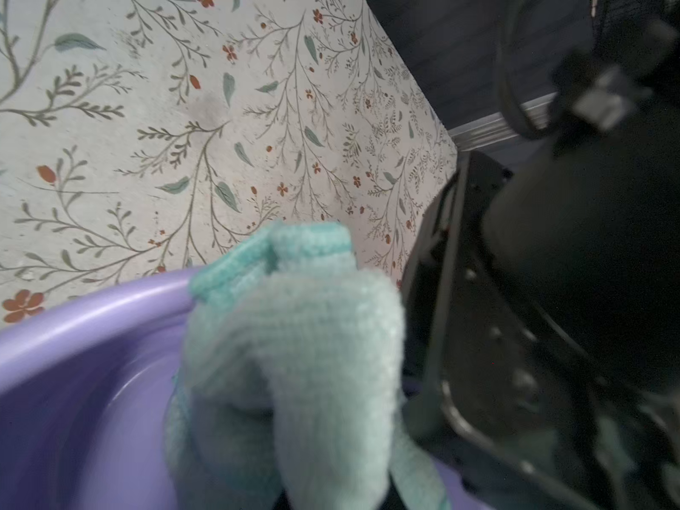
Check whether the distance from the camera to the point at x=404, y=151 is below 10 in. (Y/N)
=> N.
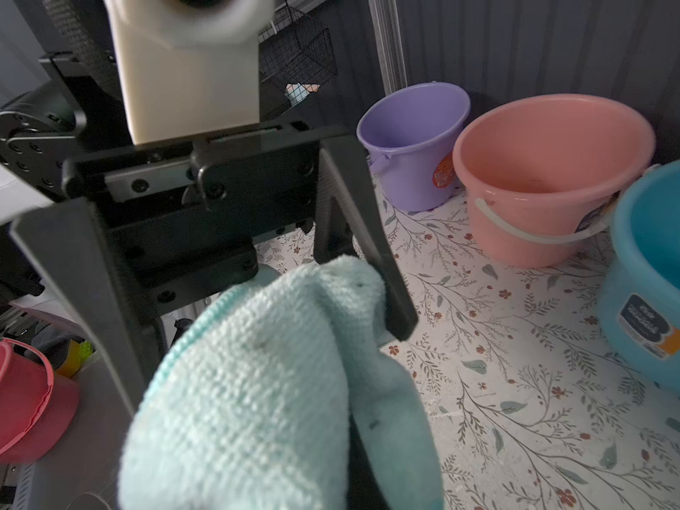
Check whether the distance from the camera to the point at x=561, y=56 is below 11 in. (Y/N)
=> N.
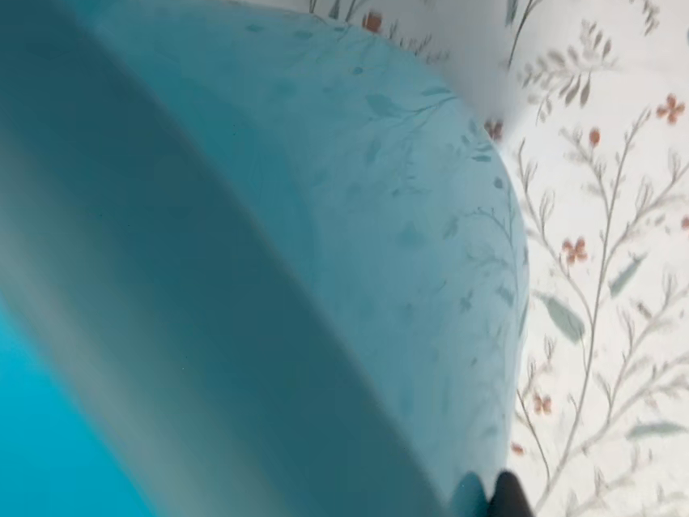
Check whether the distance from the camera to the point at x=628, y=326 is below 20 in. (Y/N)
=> Y.
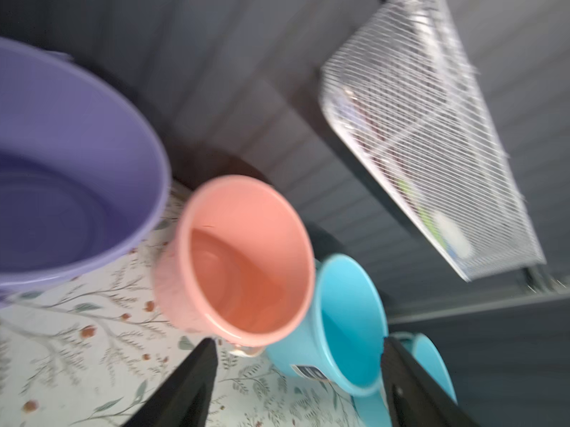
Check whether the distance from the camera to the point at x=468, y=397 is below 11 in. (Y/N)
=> N.
